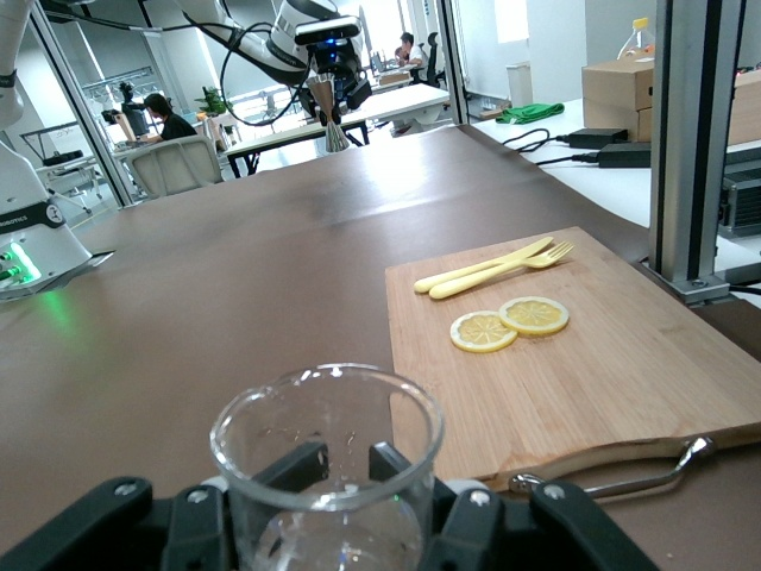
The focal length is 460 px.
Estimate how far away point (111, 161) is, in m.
1.51
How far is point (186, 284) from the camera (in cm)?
73.1
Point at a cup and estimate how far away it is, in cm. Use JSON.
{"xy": [302, 443], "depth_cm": 14.2}
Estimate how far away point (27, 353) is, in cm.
62.7
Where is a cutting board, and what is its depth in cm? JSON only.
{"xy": [637, 380], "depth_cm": 30.6}
